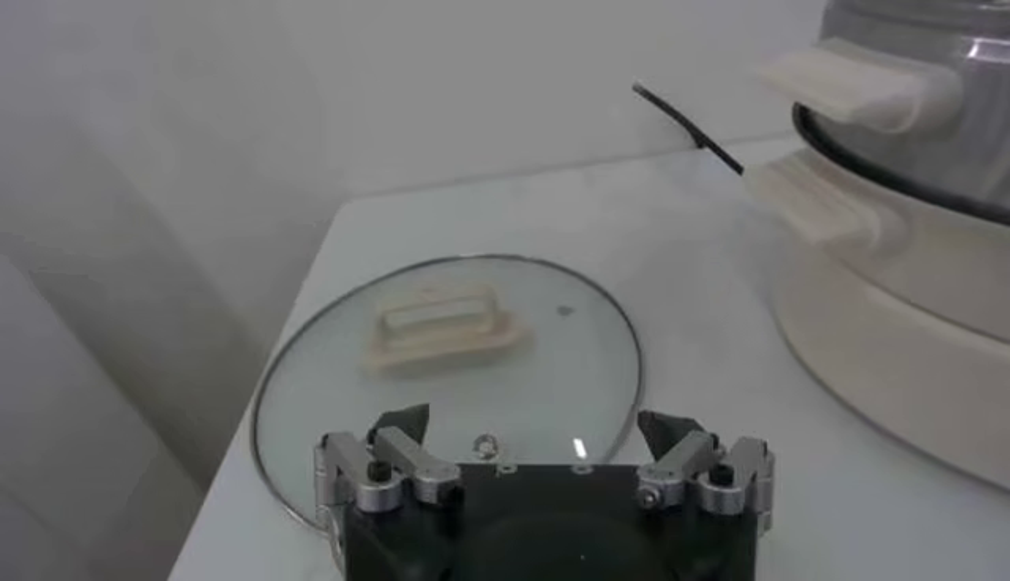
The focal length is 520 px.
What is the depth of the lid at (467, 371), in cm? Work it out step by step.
Physical span ~ 28.1 cm
Edge pixels: (253, 416), (635, 336)
Span in the image = sqrt((635 - 253)**2 + (416 - 336)**2) = 390 px
Distance from the camera = focal length * physical span / span in the image = 520 * 28.1 / 390 = 37.5 cm
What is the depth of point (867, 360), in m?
0.29
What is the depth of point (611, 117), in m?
0.62
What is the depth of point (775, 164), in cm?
30.2
